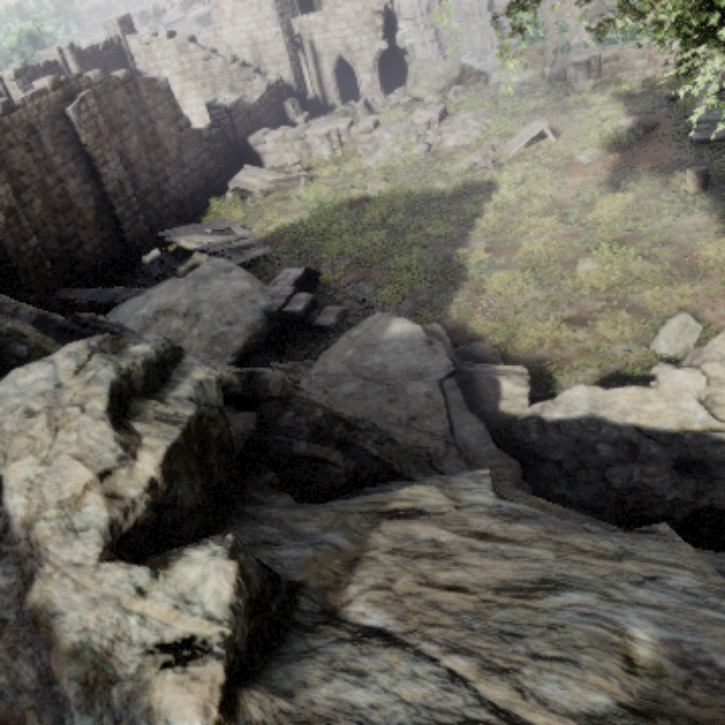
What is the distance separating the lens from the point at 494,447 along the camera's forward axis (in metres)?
9.86

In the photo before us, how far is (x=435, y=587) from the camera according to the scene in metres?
4.02

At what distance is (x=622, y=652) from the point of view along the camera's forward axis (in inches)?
130

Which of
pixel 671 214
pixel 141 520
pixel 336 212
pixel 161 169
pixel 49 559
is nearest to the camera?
pixel 49 559

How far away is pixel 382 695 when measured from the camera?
3091 millimetres

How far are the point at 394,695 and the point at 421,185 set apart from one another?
2222cm

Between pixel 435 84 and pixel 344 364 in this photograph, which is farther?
pixel 435 84

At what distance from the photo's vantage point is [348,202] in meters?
24.2

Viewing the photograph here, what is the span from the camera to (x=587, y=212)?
1865cm

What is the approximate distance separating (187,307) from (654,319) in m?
11.0

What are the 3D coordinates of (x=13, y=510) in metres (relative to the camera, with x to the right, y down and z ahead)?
(-2.46, 1.03, 4.30)

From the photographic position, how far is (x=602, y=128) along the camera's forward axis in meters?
22.0

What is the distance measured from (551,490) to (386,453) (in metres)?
2.92

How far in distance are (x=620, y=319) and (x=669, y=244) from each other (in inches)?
135

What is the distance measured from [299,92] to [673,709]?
4078 cm

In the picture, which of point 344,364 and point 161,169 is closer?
point 344,364

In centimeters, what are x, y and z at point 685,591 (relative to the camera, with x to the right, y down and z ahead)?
(169, 121, 382)

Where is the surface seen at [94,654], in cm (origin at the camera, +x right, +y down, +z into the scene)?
(-144, 155, 336)

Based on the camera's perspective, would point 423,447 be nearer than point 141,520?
No

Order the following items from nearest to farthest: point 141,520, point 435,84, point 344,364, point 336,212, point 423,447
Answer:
point 141,520
point 423,447
point 344,364
point 336,212
point 435,84

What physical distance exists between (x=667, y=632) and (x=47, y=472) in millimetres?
3967

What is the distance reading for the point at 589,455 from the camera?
9.62 meters

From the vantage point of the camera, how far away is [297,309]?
17.1m
